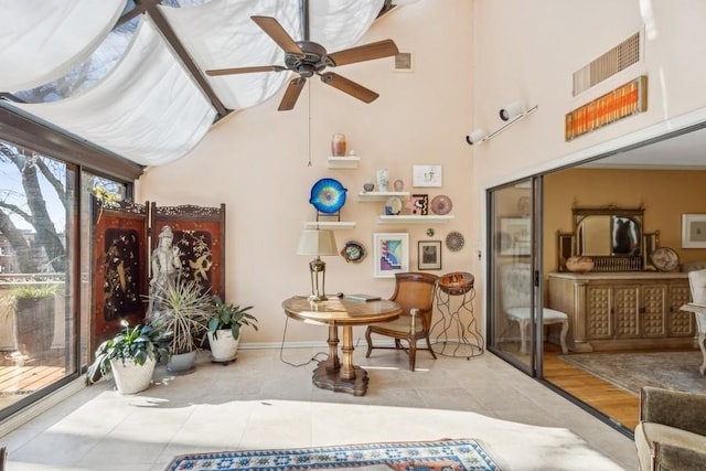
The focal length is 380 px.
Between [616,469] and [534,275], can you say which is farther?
[534,275]

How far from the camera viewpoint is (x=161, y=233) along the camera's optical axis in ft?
14.1

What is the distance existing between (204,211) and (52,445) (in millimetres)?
2719

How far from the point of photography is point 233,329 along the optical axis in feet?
13.6

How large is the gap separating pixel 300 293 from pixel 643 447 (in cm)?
370

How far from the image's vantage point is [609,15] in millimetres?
2787

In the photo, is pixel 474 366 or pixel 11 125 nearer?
pixel 11 125

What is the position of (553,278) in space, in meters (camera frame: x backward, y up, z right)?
(-5.00, -0.57, 2.65)

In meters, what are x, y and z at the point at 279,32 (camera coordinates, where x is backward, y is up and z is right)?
(-2.21, 1.19, -0.43)

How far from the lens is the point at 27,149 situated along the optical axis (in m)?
2.91

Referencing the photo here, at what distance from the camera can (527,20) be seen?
12.5ft

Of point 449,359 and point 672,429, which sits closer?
point 672,429

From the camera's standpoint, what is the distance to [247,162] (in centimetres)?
481

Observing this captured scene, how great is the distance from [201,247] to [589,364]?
4.66 meters

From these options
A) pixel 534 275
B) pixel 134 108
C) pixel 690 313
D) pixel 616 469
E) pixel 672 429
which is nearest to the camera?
pixel 672 429

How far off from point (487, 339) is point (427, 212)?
179cm

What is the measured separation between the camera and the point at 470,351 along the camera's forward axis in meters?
4.71

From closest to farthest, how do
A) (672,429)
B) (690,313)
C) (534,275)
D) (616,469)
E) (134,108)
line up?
1. (672,429)
2. (616,469)
3. (134,108)
4. (534,275)
5. (690,313)

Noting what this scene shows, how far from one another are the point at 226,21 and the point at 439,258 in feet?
11.7

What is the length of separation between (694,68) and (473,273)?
10.7ft

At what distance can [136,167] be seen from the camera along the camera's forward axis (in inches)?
176

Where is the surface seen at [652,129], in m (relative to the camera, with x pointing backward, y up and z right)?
(-2.40, 0.67, 1.90)

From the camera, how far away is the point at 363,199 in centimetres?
488
